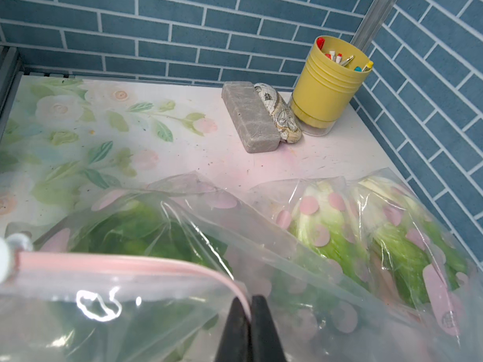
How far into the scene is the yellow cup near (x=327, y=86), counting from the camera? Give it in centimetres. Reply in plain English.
The camera is 49.8 cm from the yellow cup near (x=327, y=86).
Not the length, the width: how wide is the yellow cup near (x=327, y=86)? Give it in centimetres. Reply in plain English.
Looks like 10.6 cm.
